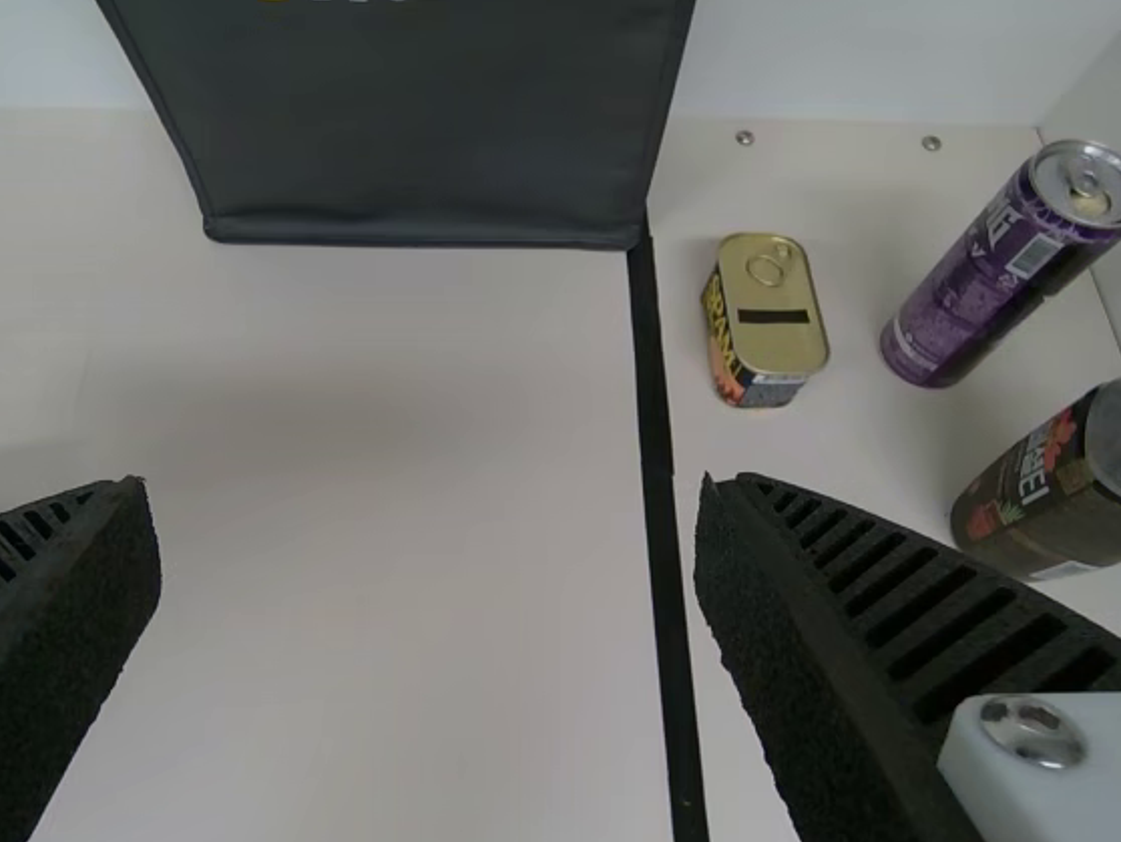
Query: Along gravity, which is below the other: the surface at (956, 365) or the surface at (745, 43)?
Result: surface at (956, 365)
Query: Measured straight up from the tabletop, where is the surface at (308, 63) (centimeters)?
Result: 14.3
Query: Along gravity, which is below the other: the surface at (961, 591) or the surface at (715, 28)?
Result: surface at (715, 28)
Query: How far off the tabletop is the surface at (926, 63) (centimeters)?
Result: 5.1
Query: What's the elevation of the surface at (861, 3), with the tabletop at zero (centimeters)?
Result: 9.4
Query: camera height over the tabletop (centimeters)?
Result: 43.4
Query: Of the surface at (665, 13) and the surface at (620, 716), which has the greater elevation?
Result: surface at (665, 13)
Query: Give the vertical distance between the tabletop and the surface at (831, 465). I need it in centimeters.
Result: 0.0
